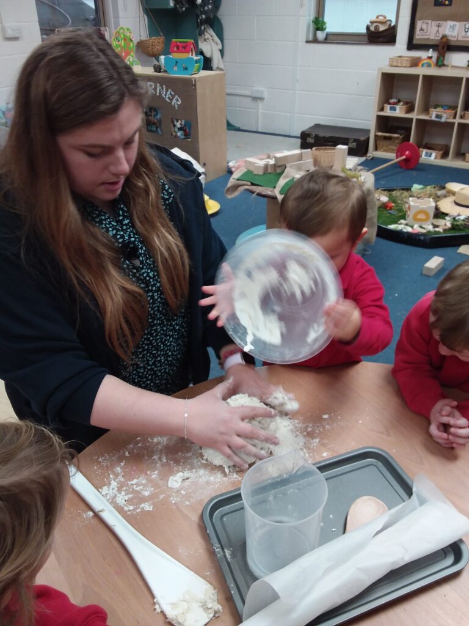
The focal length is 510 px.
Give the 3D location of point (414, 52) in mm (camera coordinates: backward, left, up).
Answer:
(-4176, -1476, 2125)

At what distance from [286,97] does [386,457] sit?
4.74 m

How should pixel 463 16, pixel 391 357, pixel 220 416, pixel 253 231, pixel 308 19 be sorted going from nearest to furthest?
pixel 220 416 < pixel 391 357 < pixel 253 231 < pixel 463 16 < pixel 308 19

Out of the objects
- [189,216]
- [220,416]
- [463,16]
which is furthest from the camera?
[463,16]

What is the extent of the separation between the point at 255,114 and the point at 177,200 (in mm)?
4551

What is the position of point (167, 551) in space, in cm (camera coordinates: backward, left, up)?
(-71, 9, -33)

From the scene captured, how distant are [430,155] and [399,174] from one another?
1.46 ft

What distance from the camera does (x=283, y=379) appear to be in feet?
3.37

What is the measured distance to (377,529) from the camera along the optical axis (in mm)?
678

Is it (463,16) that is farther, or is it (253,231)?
(463,16)

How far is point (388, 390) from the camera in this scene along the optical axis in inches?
39.6

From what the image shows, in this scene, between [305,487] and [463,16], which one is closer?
[305,487]

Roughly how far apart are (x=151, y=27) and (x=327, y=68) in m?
1.69

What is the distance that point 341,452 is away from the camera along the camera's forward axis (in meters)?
0.87

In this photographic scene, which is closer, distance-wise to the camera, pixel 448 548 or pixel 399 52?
pixel 448 548

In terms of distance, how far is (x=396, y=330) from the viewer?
7.25ft

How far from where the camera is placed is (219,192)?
12.7 ft

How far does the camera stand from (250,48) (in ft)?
16.1

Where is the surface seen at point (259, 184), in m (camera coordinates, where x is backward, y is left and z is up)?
(-2.60, -0.13, 0.65)

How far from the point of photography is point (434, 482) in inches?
32.0

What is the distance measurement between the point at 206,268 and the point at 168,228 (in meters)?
0.16

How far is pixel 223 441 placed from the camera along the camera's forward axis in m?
0.83

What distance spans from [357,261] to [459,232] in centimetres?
205
